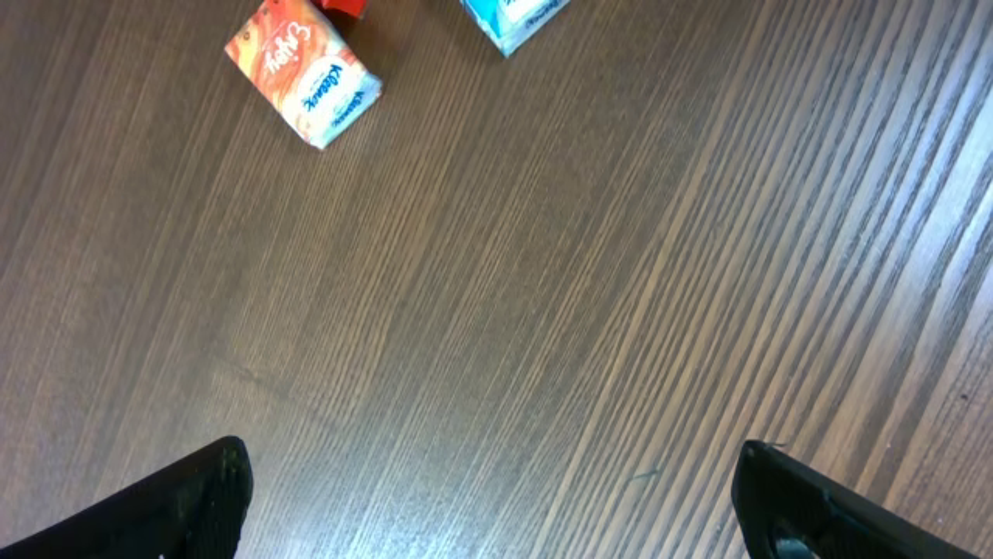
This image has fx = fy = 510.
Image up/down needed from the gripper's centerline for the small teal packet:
up
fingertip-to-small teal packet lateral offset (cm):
1.2 to the right
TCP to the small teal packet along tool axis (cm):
20.7
